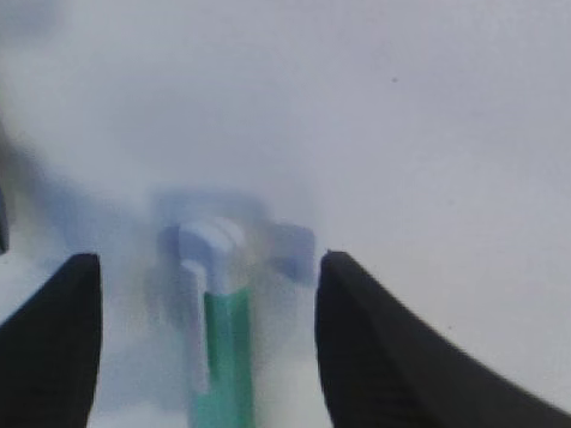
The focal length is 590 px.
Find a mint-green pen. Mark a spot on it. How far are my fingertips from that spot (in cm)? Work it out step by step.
Where the fingertips would meet: pixel (209, 294), depth ≈ 12.0 cm
Mint-green pen: pixel (212, 243), depth ≈ 11.5 cm
Forward = object depth - fingertip depth = 11.5 - 12.0 = -0.5 cm
Right of the fingertips ≈ 0.1 cm
Down from the fingertips ≈ -1.1 cm
Straight-line distance = sqrt(forward^2 + right^2 + down^2) = sqrt((-0.5)^2 + 0.1^2 + (-1.1)^2) = 1.2 cm
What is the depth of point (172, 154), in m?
0.120
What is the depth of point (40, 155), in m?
0.121
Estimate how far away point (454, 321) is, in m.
0.132
